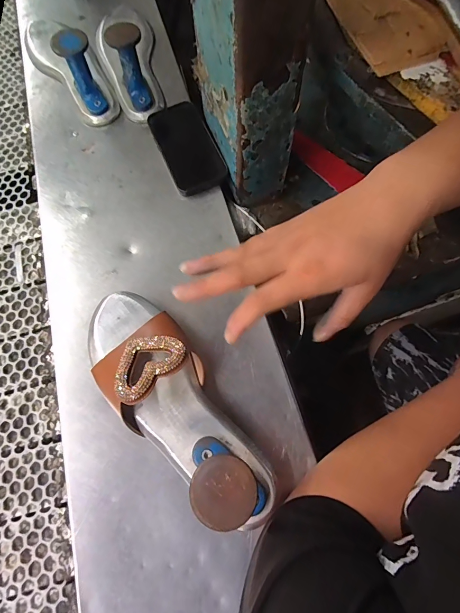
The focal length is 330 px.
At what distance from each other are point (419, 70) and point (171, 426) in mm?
418

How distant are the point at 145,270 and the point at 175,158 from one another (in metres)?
0.283

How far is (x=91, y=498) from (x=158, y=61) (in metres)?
0.616

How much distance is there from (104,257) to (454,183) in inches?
14.09

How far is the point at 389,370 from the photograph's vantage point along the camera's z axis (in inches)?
22.08

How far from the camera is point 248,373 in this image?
360 millimetres

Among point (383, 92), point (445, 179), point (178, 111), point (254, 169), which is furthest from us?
point (178, 111)

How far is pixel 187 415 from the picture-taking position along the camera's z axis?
1.050ft

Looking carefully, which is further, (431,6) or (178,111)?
(178,111)

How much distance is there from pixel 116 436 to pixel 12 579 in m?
0.161

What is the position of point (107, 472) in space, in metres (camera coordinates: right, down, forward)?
(-0.119, 0.161, 0.324)

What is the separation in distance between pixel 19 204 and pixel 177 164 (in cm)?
26.0

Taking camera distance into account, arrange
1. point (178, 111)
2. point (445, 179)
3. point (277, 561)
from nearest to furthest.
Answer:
point (277, 561) < point (445, 179) < point (178, 111)

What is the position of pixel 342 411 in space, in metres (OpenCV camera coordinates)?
(0.312, 0.290, 0.921)

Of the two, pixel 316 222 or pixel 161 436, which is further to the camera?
pixel 161 436

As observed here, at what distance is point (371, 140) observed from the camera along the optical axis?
1.257 ft

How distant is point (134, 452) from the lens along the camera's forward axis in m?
0.332

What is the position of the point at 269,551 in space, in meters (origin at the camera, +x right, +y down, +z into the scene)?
(0.026, 0.157, 0.213)

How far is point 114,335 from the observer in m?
0.345

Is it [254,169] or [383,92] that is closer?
[383,92]

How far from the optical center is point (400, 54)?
0.324 meters

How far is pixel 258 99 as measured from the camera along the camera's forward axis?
314mm

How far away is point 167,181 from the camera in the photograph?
44.9 centimetres
